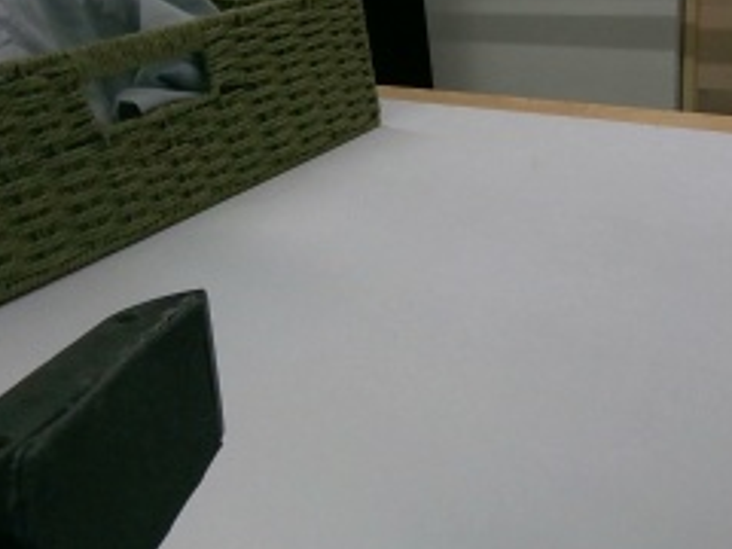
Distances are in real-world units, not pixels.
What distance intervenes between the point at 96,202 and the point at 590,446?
1.091 ft

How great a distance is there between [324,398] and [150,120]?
0.253 metres

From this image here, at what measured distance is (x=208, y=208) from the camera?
0.481 meters

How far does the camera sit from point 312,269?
0.372m

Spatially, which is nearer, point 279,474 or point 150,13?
point 279,474

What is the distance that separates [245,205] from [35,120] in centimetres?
13.0

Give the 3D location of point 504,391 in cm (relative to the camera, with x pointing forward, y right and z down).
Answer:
(25.0, 5.4, 4.5)

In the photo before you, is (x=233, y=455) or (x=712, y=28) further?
(x=712, y=28)

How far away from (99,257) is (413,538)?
307 mm

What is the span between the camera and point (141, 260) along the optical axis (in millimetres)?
424

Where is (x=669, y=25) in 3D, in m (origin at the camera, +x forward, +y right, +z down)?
(1.345, 0.657, -0.542)

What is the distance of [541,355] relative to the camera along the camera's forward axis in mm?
264

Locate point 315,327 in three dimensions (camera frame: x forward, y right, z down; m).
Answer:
(0.319, -0.022, 0.025)

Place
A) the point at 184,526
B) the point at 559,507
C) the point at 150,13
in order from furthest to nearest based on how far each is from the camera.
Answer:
1. the point at 150,13
2. the point at 184,526
3. the point at 559,507

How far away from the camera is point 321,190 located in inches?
18.64

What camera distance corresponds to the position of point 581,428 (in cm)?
22.4

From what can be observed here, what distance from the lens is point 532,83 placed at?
64.24 inches

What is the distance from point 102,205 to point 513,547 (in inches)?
13.23

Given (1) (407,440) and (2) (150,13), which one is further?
(2) (150,13)

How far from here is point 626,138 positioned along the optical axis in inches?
17.76

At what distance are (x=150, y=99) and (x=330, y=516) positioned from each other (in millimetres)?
316

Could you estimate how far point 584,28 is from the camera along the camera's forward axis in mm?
1477

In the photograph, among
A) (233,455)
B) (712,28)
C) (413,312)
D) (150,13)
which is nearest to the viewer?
(233,455)
